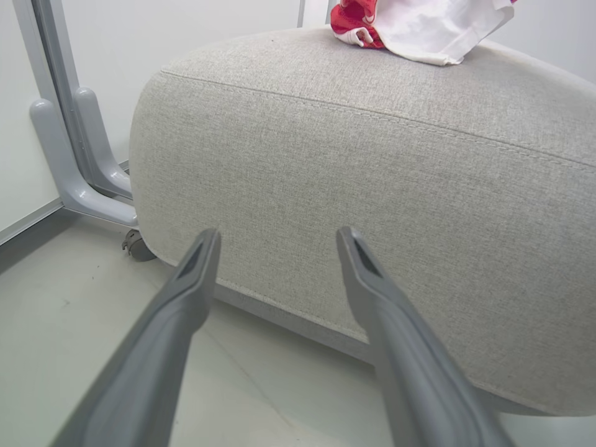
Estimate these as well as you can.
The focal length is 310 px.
If I'm looking through this camera, how far away is the surface at <260, 84>? Use cm. -> 25.6 cm.
Measure how far the surface at <260, 84> and the white-and-red garment near <419, 24> are from each other. Use cm. -> 16.0 cm.
Give me the range from the camera to the white-and-red garment near <419, 24>. Use cm. -> 27.4 cm.
For this image, determine the depth of the surface at <394, 84>. Use cm. -> 24.2 cm.
what's the real distance the surface at <248, 133> to the surface at <15, 215>
Use cm. -> 44.4 cm.
distance camera the surface at <257, 212>
Use cm. -> 27.8 cm.
Depth estimate for the surface at <165, 124>, please. Use cm. -> 28.2 cm.
